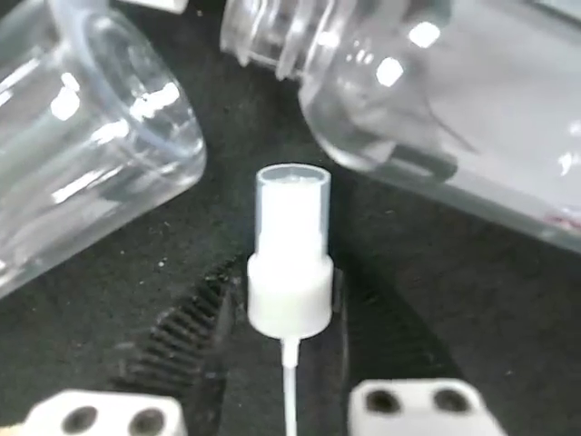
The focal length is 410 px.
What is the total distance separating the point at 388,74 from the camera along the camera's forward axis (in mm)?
97

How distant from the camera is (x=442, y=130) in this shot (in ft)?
0.335

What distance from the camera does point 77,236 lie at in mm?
119

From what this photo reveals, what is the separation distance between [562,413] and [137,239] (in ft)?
0.532

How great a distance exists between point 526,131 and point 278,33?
6.4cm

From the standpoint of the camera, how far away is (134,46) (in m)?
0.097

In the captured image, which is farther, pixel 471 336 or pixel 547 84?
pixel 471 336

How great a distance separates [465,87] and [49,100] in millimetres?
100

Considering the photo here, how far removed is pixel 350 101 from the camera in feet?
0.327

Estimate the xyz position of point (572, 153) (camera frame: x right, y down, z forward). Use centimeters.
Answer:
(7.1, -1.5, 10.3)

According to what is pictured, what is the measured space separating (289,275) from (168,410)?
4.3 centimetres

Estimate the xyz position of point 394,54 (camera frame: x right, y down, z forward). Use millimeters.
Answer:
(25, -36, 95)

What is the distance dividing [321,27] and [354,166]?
0.035 metres

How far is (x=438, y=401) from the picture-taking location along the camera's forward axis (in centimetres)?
7.8

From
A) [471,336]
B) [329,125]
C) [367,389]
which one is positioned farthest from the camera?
[471,336]

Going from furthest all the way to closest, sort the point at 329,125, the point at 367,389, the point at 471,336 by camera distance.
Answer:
the point at 471,336 → the point at 329,125 → the point at 367,389

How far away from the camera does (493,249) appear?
0.394ft

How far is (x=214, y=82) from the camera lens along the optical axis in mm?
101

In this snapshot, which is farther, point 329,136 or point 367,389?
point 329,136

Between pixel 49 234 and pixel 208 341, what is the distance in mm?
59

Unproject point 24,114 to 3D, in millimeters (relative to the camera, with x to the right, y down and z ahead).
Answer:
(-64, -24, 102)

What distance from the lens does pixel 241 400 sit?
6.05 inches

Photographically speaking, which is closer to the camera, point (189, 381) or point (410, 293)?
point (189, 381)
